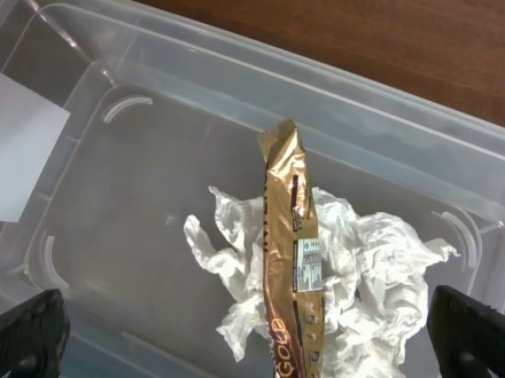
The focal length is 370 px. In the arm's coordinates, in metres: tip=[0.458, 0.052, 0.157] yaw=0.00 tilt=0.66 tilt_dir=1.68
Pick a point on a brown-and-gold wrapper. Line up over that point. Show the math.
Brown-and-gold wrapper: at (292, 256)
Where the gripper would land: (266, 277)
Error right in the image ~ 0.014 m
Error up in the image ~ 0.012 m
Image right, in the arm's axes = (cos(yaw), sin(yaw)) = (cos(0.00), sin(0.00)) = (1.000, 0.000)
Image up, in the arm's axes = (-sin(yaw), cos(yaw)) = (0.000, 1.000)
Move = error right * image right + error up * image up = 0.014 * (1.000, 0.000) + 0.012 * (0.000, 1.000) = (0.014, 0.012) m
Goal = tip + move = (0.458, 0.052) + (0.014, 0.012) = (0.472, 0.064) m
Length of the move = sqrt(0.014**2 + 0.012**2) = 0.018 m
Lined up before moving (within 0.02 m)? 0.018 < 0.02, so yes
